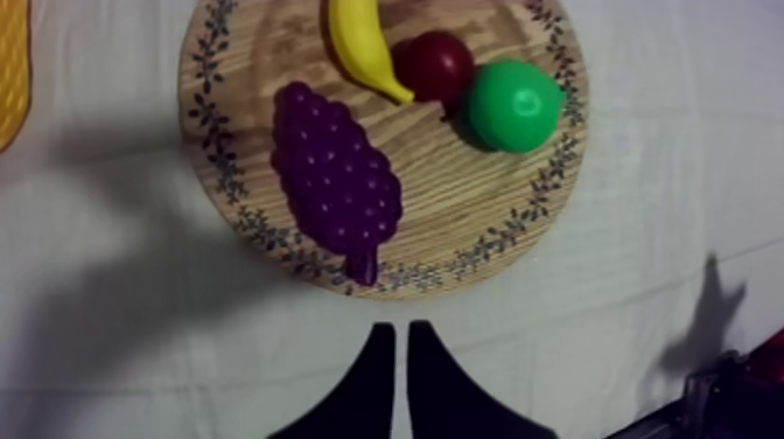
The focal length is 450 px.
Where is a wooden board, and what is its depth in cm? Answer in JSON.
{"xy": [467, 203], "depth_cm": 34.9}
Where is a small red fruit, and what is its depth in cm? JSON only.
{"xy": [435, 63], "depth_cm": 29.3}
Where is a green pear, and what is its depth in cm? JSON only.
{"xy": [515, 106], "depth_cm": 29.7}
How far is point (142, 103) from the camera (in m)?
0.29
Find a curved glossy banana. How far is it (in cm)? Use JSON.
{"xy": [362, 48], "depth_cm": 29.8}
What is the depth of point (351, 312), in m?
0.34
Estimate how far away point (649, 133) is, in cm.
39.4
